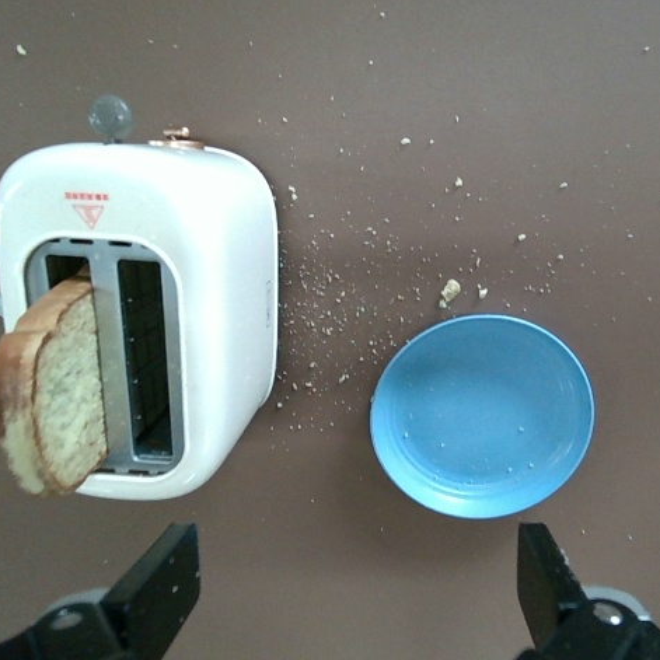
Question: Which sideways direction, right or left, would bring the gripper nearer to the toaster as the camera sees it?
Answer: left

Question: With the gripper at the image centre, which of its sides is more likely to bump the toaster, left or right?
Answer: left

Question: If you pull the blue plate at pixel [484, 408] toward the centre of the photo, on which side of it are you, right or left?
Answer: left

